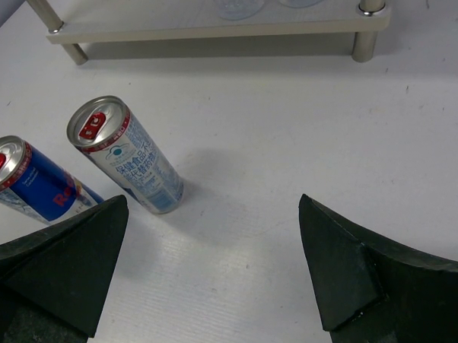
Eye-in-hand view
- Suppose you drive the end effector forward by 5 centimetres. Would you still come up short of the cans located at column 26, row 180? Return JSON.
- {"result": true}
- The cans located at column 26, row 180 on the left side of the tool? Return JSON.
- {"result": true}
